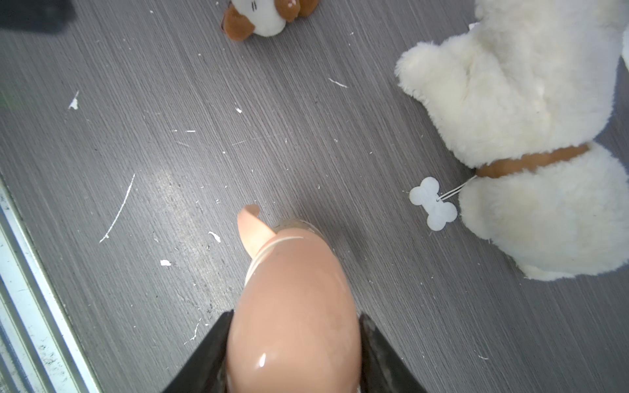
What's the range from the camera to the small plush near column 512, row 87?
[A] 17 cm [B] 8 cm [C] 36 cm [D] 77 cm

A

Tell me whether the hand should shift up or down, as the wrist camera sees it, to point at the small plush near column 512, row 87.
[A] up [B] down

A

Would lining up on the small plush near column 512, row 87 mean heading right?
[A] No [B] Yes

B

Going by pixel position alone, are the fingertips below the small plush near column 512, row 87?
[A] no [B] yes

B

